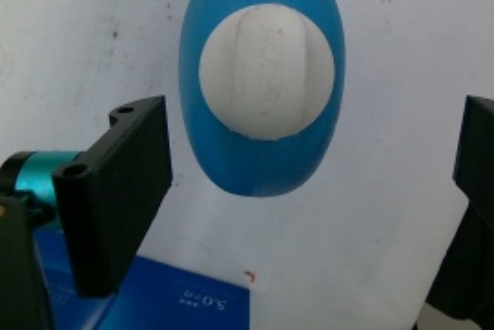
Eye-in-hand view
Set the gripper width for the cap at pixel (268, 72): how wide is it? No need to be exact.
3 cm.
